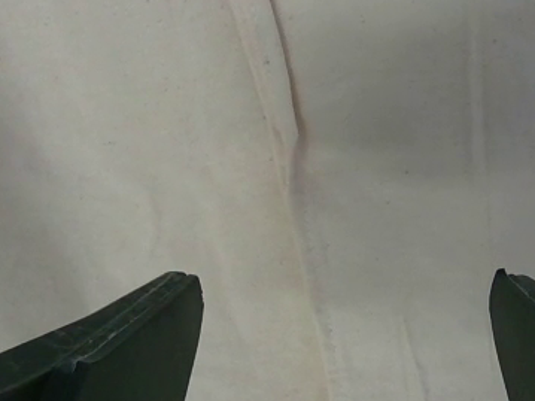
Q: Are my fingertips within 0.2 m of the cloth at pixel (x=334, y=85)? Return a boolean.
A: True
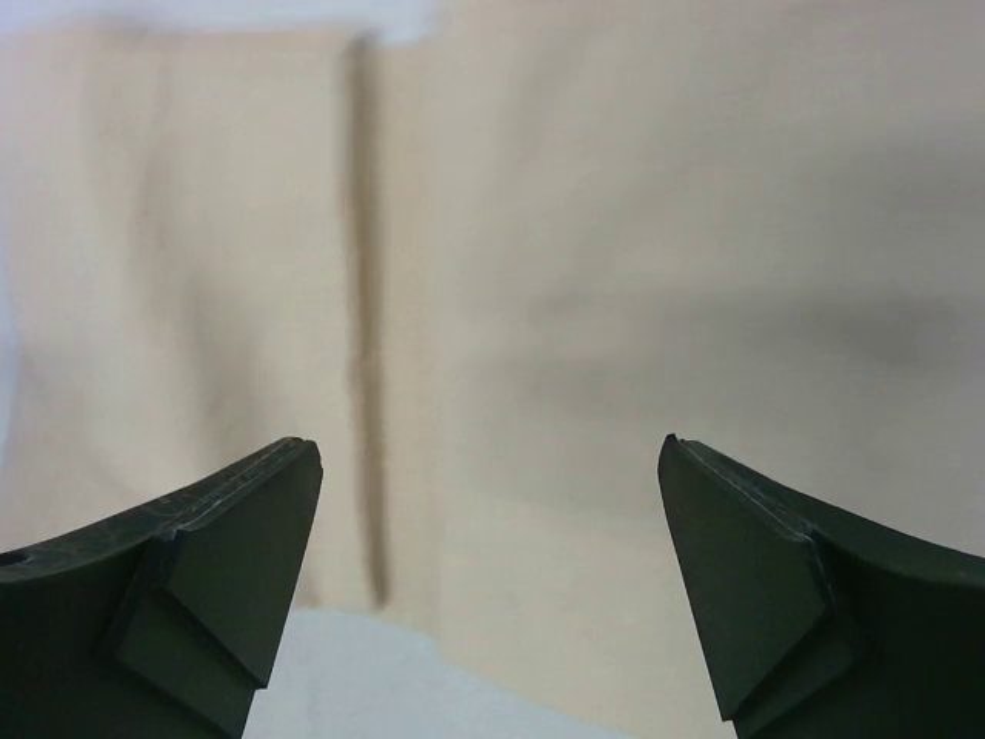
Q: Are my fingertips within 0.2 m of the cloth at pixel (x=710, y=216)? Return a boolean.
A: True
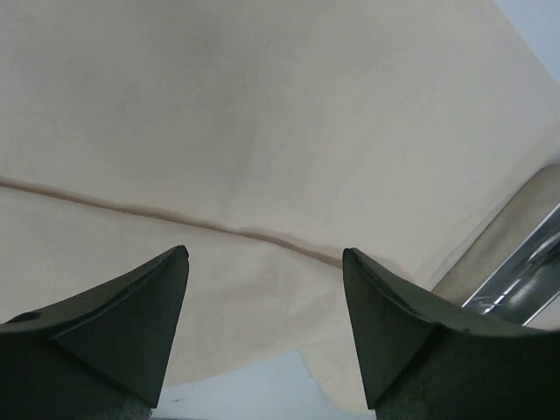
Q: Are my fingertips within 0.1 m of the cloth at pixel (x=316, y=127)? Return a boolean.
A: False
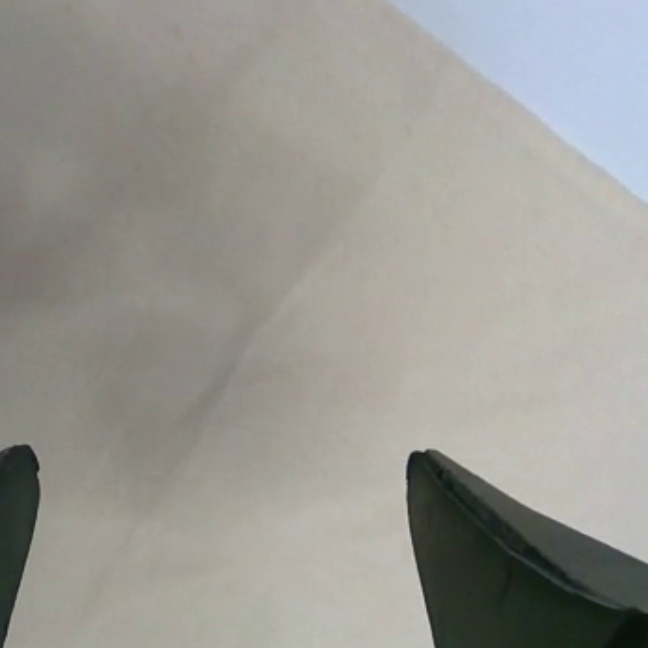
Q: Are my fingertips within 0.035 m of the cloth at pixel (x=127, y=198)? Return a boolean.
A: False
